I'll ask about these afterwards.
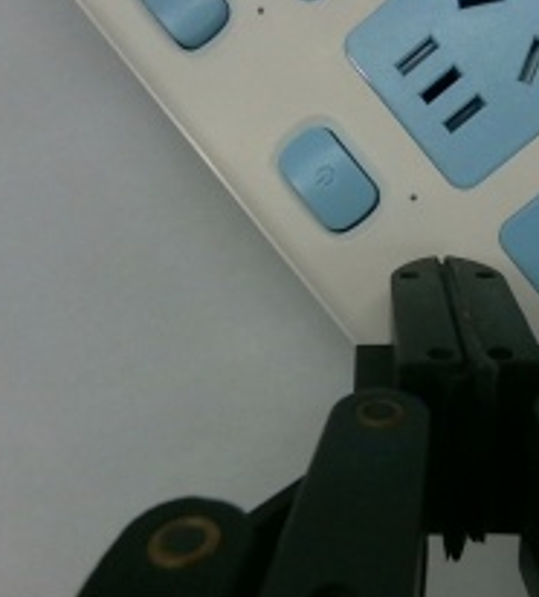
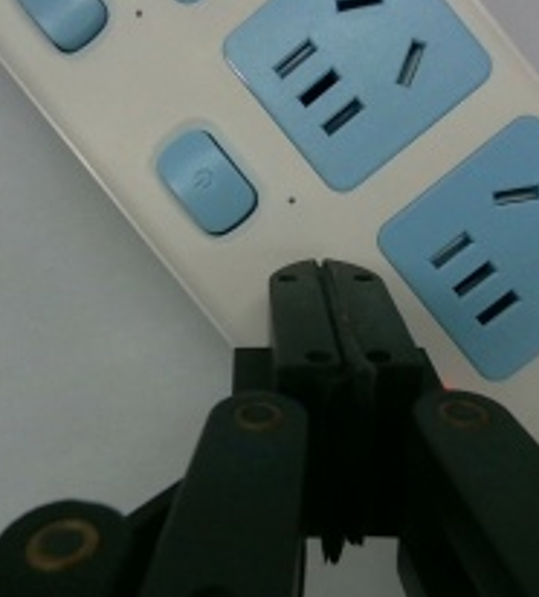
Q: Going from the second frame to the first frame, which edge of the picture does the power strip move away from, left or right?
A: left
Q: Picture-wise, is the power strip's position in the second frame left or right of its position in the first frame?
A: left
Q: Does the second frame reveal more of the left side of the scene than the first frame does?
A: no
